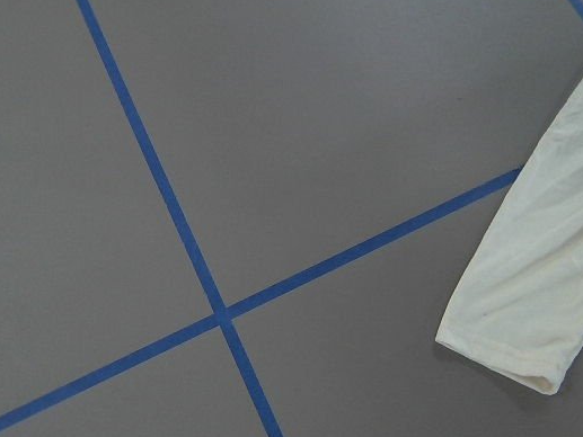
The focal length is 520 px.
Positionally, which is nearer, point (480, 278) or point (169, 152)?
point (480, 278)

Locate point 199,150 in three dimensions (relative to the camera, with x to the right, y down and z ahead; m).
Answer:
(-0.078, -0.057, 0.442)

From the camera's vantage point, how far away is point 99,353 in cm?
39.6

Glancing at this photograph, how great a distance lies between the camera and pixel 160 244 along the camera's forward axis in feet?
1.375

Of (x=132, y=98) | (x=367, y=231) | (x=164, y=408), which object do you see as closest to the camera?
(x=164, y=408)

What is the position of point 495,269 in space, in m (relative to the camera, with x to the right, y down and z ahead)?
(0.157, 0.039, 0.405)

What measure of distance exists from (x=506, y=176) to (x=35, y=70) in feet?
1.365

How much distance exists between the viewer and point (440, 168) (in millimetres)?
435

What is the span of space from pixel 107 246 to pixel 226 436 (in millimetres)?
174

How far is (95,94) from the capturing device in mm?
457

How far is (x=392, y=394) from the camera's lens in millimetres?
386

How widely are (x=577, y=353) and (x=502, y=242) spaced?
0.096 metres

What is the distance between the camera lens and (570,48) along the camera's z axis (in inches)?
18.29

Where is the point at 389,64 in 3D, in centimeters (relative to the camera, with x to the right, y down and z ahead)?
(8.6, -13.4, 46.2)

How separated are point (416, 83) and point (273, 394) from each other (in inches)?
11.18

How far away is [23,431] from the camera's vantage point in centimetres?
38.1

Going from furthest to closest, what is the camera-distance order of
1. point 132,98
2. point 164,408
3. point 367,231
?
1. point 132,98
2. point 367,231
3. point 164,408

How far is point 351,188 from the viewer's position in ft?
1.414

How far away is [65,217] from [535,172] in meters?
0.383

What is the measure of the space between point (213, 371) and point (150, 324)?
6.1cm

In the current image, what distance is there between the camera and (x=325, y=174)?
43.5 cm

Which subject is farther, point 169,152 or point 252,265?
point 169,152

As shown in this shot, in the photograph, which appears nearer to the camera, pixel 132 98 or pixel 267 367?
pixel 267 367
